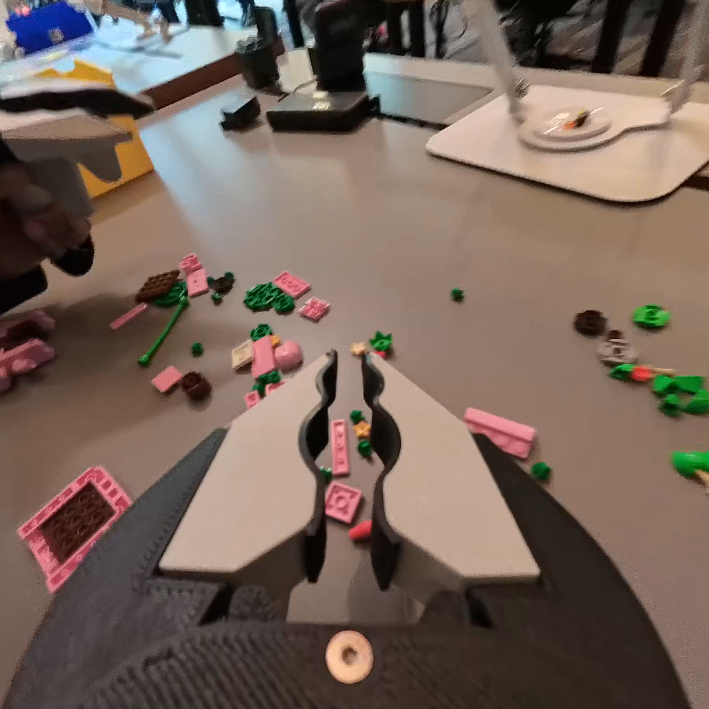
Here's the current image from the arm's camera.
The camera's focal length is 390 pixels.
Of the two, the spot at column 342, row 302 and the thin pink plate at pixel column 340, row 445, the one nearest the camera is the thin pink plate at pixel column 340, row 445.
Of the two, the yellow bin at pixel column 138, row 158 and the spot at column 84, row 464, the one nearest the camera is the spot at column 84, row 464.
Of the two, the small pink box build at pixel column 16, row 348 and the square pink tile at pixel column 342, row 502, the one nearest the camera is the square pink tile.
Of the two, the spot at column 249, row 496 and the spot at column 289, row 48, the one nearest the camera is the spot at column 249, row 496.
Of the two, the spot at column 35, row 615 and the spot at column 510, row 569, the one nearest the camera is the spot at column 510, row 569.
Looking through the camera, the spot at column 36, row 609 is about 0.173 metres away.
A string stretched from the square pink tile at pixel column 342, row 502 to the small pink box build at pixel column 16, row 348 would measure 0.280 metres.
